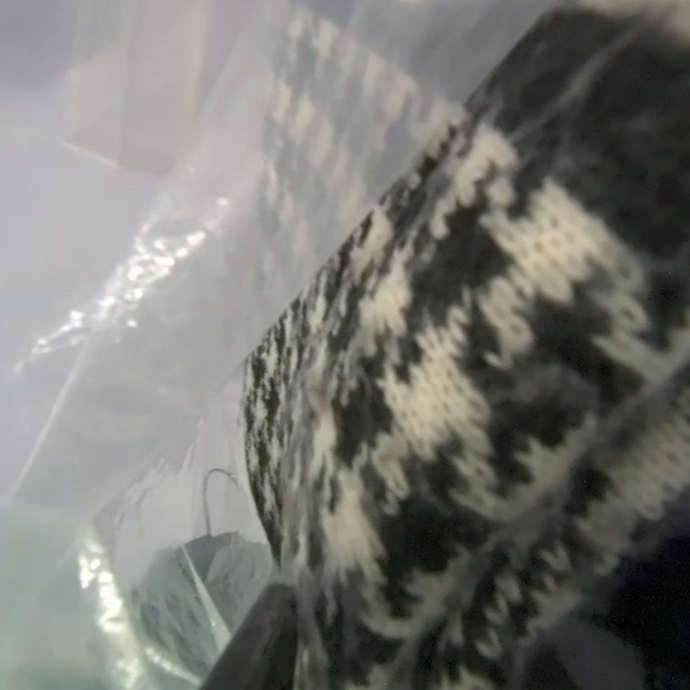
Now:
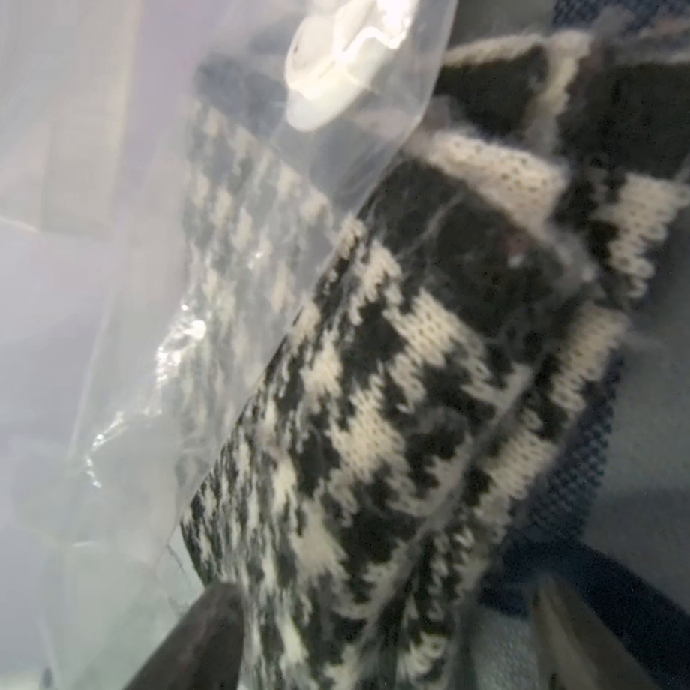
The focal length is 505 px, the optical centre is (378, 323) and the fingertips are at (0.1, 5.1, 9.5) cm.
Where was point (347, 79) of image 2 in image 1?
out of view
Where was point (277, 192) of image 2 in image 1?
[362, 89]
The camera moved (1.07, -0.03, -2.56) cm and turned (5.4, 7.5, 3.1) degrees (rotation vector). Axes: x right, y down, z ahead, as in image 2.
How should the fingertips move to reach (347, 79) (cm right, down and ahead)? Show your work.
In image 1: out of view, so can't triangulate
Estimated depth ≈ 12.2 cm
Right of the camera ≈ -0.8 cm
Down from the camera ≈ -5.5 cm
From the fingertips = (right, down, depth) - fingertips = (-0.8, -5.5, 12.2) - (0.1, 5.1, 9.5) = (-0.9, -10.6, 2.7) cm
Between the fingers? no
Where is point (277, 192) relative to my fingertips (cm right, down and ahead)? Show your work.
In image 1: (362, 89)
Lens distortion: small, but non-square pixels can throw off triangulation
Estimated depth ≈ 14.7 cm
Right of the camera ≈ -2.9 cm
Down from the camera ≈ -3.6 cm
From the fingertips = (right, down, depth) - fingertips = (-2.9, -3.6, 14.7) - (0.1, 5.1, 9.5) = (-3.0, -8.7, 5.2) cm
Between the fingers? no
